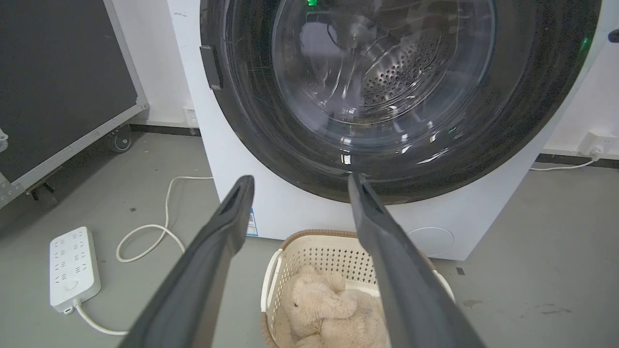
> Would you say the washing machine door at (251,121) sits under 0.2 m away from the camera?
no
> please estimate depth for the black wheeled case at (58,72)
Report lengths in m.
0.711
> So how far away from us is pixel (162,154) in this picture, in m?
1.031
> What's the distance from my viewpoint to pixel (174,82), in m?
1.021
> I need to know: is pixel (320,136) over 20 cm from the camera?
yes
